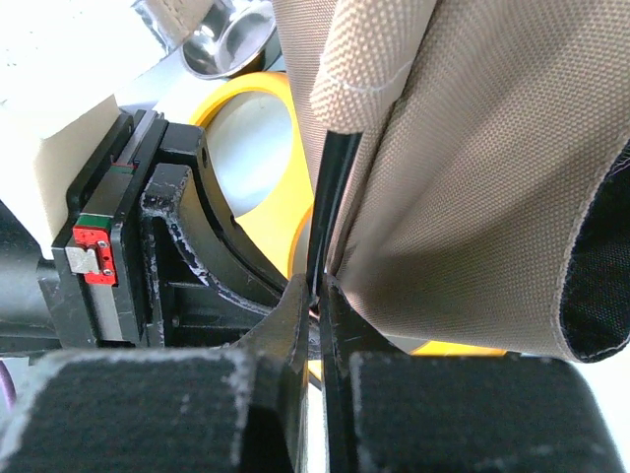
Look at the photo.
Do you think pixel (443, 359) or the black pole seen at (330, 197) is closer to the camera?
pixel (443, 359)
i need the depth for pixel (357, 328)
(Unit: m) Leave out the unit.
0.090
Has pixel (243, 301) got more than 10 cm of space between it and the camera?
Yes
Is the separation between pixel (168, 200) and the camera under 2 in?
No
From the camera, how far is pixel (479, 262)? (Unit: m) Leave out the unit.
0.130
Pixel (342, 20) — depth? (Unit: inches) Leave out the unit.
3.4
